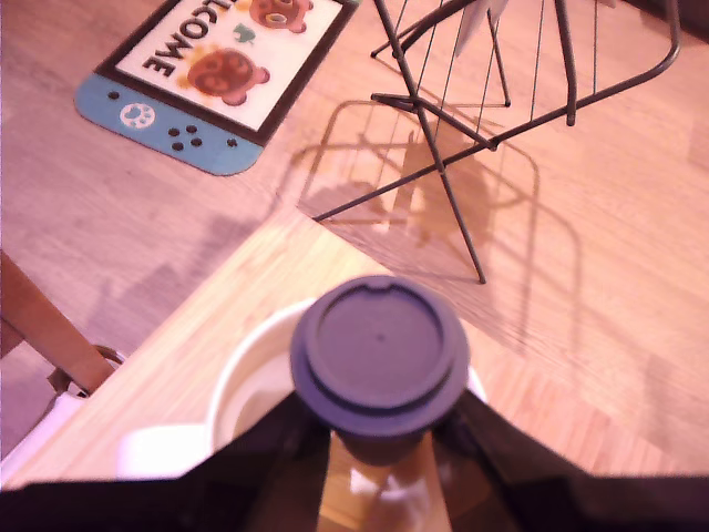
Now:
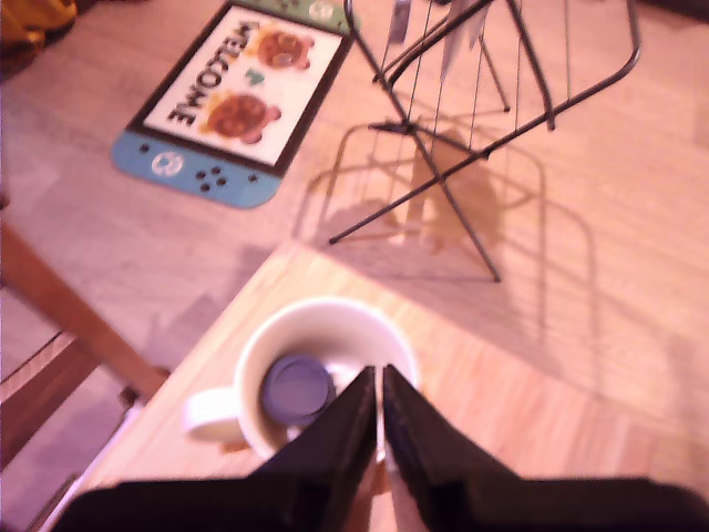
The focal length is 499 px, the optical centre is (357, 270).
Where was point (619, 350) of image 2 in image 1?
[598, 367]
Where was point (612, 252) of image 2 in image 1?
[599, 264]
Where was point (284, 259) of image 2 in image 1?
[281, 232]
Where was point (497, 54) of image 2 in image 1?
[504, 47]
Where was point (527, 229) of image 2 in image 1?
[517, 232]
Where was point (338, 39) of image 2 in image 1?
[338, 6]
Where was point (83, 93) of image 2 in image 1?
[51, 27]
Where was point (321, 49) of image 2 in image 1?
[319, 14]
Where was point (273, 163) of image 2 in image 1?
[255, 129]
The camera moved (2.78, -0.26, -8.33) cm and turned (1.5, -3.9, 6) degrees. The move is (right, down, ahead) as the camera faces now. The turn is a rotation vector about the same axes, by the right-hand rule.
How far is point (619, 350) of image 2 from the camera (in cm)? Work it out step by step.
In image 1: (598, 367)
Lens distortion: small
With the camera's turn undone = (598, 367) rotated by (-1.5, 3.9, -6) degrees = (653, 356)
Disparity in x = 653 - 619 = 34 px
Pixels from centre = 653 - 357 = 296 px
Depth = (focal length * move right - pixels from centre * move ahead) / disparity = (499 * 2.78 - 296 * (-8.33)) / 34 = (1387.22 - (-2465.68)) / 34 = 3852.9 / 34 = 113.3 cm
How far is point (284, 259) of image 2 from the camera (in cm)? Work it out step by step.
In image 1: (281, 232)
Lens distortion: small
With the camera's turn undone = (281, 232) rotated by (-1.5, 3.9, -6) degrees = (313, 252)
Disparity in x = 313 - 284 = 29 px
Pixels from centre = 313 - 357 = -44 px
Depth = (focal length * move right - pixels from centre * move ahead) / disparity = (499 * 2.78 - (-44) * (-8.33)) / 29 = (1387.22 - 366.52) / 29 = 1020.7 / 29 = 35.2 cm
